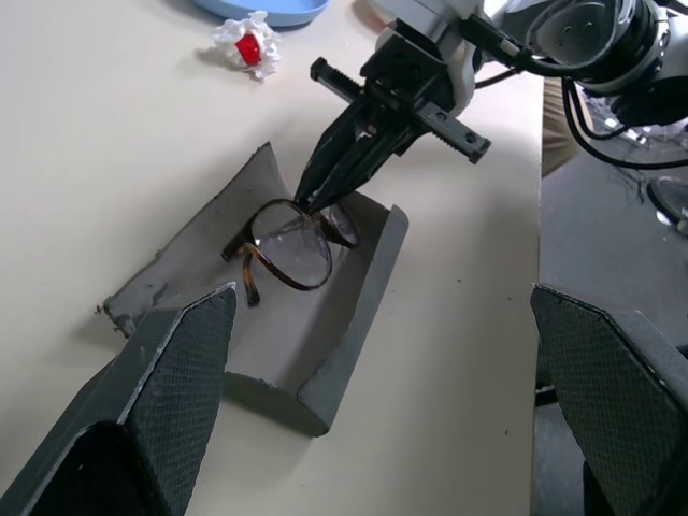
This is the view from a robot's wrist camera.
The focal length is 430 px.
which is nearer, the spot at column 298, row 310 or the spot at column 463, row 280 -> The spot at column 298, row 310.
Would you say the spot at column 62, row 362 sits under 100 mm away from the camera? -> No.
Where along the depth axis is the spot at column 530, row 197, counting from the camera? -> Roughly 375 mm.
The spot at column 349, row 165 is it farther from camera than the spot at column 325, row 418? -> Yes.
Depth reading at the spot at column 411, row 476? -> Roughly 201 mm.
